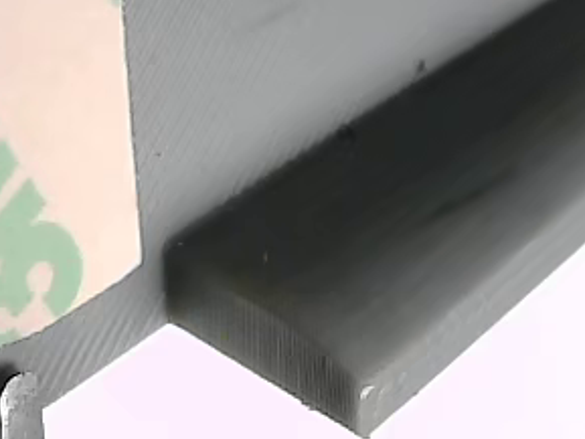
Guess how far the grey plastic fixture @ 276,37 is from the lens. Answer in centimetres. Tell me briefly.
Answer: The grey plastic fixture @ 276,37 has a depth from the camera of 11.6 cm.
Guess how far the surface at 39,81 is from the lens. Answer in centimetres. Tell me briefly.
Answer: The surface at 39,81 has a depth from the camera of 9.5 cm.
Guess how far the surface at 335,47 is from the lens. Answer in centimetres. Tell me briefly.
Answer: The surface at 335,47 has a depth from the camera of 12.4 cm.
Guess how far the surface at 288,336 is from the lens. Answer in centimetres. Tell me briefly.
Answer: The surface at 288,336 has a depth from the camera of 10.9 cm.
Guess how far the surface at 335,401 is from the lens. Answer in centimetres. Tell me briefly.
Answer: The surface at 335,401 has a depth from the camera of 10.9 cm.
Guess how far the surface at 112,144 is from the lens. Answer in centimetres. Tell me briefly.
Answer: The surface at 112,144 has a depth from the camera of 10.3 cm.
